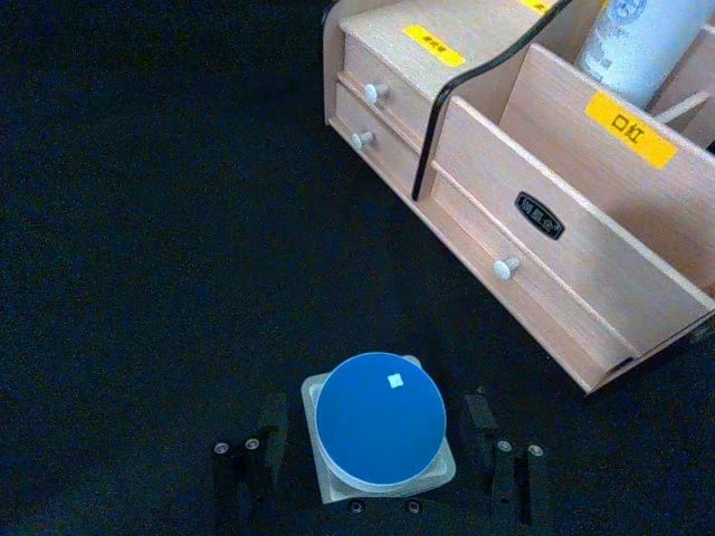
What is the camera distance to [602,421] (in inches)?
9.34

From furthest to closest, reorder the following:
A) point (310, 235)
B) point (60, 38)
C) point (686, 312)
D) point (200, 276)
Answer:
point (60, 38), point (310, 235), point (200, 276), point (686, 312)

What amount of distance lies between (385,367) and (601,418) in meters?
0.137

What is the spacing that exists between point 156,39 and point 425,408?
42.0 centimetres

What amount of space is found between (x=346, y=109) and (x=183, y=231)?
0.150 meters

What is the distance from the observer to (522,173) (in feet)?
0.727

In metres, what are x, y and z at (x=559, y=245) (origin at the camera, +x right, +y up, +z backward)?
(0.104, 0.012, -0.223)

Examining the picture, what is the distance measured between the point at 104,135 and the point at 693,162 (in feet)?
1.246

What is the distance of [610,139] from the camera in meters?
0.233

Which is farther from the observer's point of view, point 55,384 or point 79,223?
point 79,223

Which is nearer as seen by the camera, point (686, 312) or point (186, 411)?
point (686, 312)

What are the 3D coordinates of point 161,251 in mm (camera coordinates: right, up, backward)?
(-124, 11, -282)

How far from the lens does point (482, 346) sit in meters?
0.258

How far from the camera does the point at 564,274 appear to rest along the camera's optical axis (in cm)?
22.8

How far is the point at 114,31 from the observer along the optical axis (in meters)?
0.416

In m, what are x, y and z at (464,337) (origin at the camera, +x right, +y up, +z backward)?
(0.065, -0.041, -0.260)

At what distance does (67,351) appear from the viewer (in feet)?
0.796

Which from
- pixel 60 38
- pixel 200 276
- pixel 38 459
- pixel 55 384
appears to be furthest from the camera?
pixel 60 38

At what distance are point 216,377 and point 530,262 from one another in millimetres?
186

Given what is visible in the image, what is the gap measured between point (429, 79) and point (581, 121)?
0.089 metres

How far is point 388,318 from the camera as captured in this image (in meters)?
0.265

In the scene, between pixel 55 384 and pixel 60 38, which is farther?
pixel 60 38

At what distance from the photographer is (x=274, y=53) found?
0.412m
